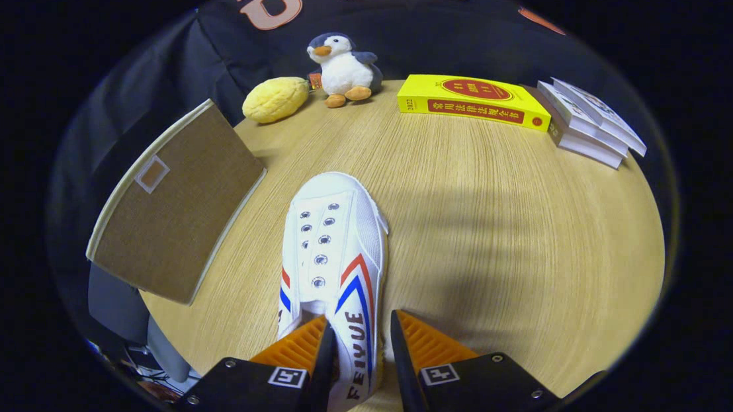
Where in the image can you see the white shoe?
(333, 246)

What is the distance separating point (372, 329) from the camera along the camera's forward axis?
0.118 meters

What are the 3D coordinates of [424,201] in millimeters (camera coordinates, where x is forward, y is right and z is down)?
(214, 58, -6)

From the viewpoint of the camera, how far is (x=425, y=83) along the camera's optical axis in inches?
13.42

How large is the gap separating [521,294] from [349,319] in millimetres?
140

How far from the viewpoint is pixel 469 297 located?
143mm

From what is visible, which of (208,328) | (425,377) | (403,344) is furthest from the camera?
(208,328)

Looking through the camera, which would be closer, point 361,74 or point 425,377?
point 425,377

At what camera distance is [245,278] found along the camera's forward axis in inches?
7.88

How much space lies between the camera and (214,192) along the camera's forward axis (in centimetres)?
23.0

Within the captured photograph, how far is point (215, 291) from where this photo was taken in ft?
0.643

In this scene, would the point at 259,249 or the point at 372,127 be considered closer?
the point at 259,249

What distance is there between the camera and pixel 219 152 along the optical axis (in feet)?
0.749

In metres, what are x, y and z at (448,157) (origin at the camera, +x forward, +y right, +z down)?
(0.250, 0.100, -0.071)

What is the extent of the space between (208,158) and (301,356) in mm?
264

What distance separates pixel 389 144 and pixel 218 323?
13.41 inches

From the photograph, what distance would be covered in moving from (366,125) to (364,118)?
0.033 m

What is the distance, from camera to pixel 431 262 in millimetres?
170
